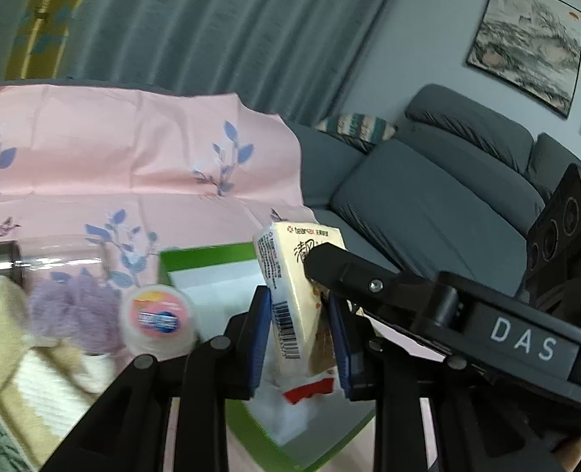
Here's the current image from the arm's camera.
How far do you reckon the spot seen at (x=309, y=389) is from the pink leaf-printed cloth seen at (x=112, y=143)? Tell me briefly.
Looks like 55.0 cm.
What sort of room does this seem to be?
It looks like a living room with a grey sofa and curtains.
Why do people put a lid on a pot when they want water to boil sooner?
The lid keeps heat and steam in, so the water heats up faster.
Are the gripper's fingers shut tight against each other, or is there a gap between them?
There is a gap between them, with a small package in it.
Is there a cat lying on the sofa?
No, there isn't.
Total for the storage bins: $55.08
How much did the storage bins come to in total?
The storage bins came to $55.08.
